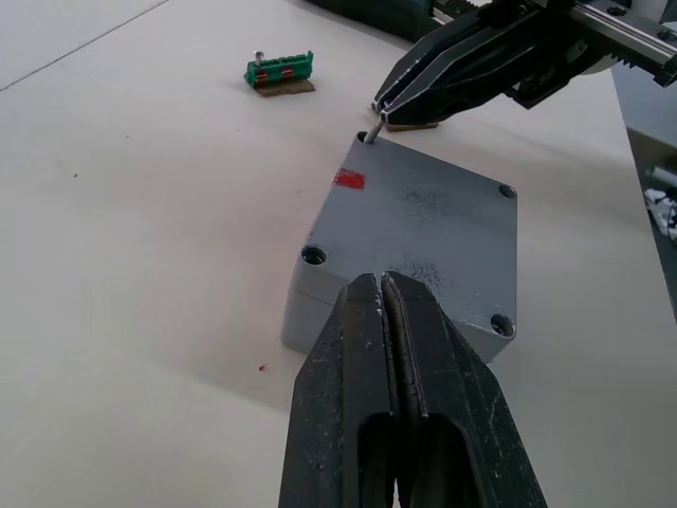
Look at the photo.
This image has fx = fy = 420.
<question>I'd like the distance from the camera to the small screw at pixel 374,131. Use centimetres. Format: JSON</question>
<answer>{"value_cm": 15.2}</answer>
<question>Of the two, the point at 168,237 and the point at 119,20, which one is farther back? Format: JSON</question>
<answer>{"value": "point at 119,20"}</answer>
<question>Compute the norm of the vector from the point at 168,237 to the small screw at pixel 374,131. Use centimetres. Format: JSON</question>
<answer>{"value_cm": 9.0}</answer>
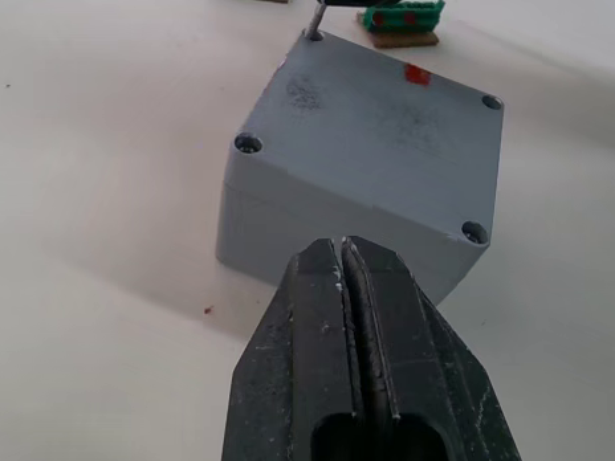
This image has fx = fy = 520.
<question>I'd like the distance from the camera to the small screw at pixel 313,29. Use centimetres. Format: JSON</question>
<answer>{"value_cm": 15.4}</answer>
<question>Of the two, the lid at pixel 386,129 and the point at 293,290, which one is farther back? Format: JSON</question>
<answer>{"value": "lid at pixel 386,129"}</answer>
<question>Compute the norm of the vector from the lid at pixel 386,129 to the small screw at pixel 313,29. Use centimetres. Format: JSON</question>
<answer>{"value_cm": 3.8}</answer>
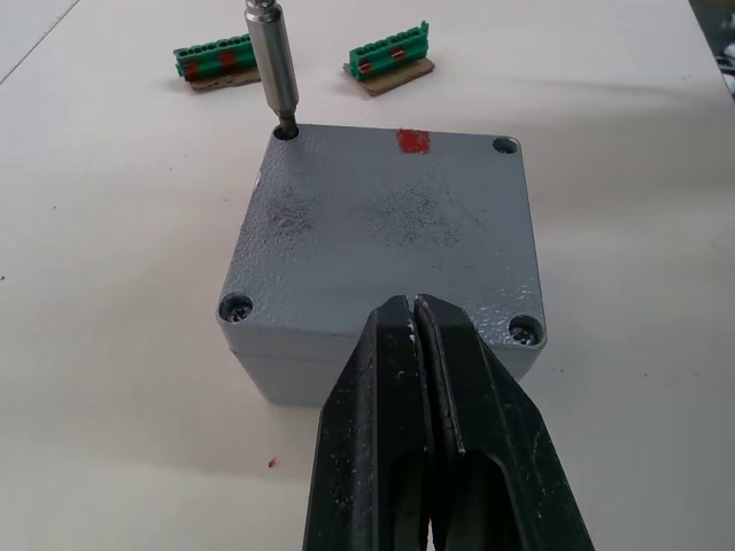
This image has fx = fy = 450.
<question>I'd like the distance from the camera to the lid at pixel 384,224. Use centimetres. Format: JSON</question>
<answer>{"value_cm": 10.9}</answer>
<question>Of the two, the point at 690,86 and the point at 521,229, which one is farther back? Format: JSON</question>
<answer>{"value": "point at 690,86"}</answer>
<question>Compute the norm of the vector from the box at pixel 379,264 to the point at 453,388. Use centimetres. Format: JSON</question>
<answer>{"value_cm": 4.4}</answer>
